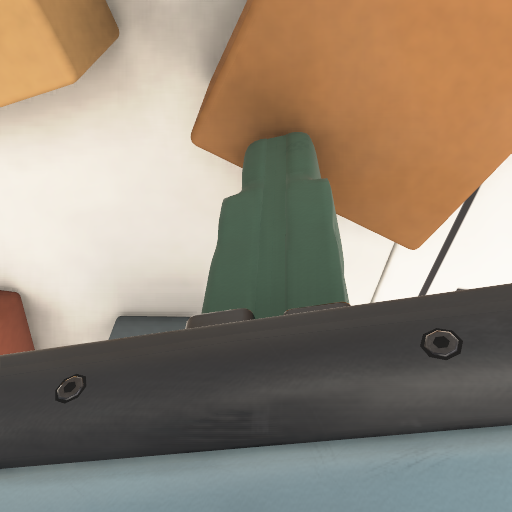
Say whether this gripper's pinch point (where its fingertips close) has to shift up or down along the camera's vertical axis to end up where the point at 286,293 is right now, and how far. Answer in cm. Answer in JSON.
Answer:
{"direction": "down", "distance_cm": 3.6}

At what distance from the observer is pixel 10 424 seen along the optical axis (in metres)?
0.066

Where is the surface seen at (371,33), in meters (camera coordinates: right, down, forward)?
(0.030, -0.059, 0.127)

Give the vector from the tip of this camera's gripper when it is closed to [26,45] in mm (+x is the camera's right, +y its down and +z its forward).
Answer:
(-73, -30, -16)

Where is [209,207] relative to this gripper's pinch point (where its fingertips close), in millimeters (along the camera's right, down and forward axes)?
(-31, 6, 76)

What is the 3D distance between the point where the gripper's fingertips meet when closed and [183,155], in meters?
0.074

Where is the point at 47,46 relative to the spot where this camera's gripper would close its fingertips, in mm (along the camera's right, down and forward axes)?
(-67, -30, -16)

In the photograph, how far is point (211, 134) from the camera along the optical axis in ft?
0.486

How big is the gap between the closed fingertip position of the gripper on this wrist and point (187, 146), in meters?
0.071

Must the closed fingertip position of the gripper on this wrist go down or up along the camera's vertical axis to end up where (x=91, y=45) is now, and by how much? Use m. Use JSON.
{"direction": "up", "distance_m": 0.038}

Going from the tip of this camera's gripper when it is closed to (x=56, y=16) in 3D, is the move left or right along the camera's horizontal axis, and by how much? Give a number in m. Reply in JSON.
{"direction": "left", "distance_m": 0.065}

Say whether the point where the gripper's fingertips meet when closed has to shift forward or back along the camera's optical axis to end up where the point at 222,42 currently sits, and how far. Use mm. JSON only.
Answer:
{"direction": "forward", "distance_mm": 29}

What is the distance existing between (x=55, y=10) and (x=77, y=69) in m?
0.016

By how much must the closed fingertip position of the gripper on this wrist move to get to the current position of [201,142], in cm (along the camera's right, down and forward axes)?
(-2.6, -0.7, 0.0)

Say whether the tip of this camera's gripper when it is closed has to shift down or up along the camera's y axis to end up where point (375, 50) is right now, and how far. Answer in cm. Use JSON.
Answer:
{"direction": "up", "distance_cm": 2.7}

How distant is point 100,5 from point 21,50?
42 millimetres

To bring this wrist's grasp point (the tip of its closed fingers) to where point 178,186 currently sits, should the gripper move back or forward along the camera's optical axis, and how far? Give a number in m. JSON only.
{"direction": "forward", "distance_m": 0.070}

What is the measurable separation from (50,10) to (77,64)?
0.049 feet

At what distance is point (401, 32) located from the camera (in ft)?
0.414

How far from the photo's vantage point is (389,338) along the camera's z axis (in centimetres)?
6.1
